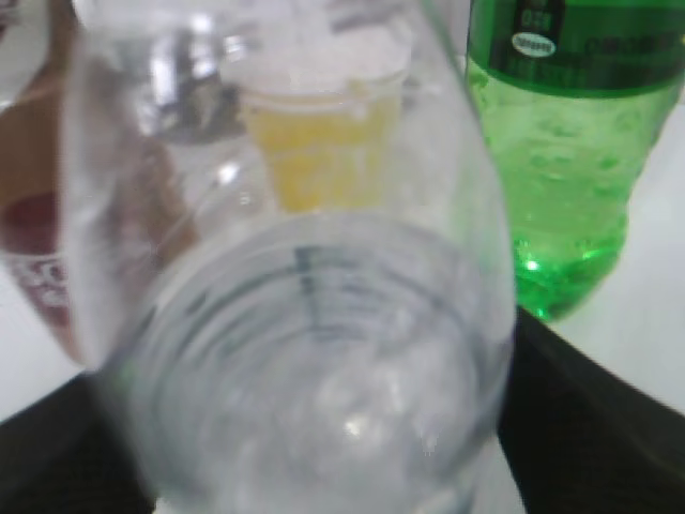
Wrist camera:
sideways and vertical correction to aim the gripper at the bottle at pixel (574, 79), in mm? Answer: right 55, then up 56
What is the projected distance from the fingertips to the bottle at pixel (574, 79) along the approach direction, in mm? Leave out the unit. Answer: 26
